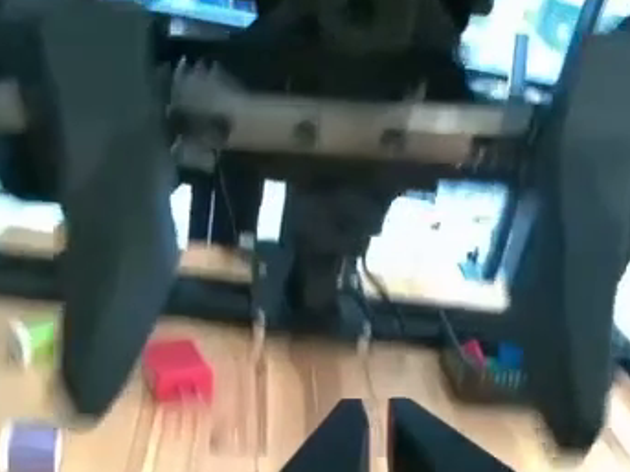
**Question:** Let's figure out how wide the red block seen at (175,371) is. (Unit: inches) Number only.
**Answer:** 2.1

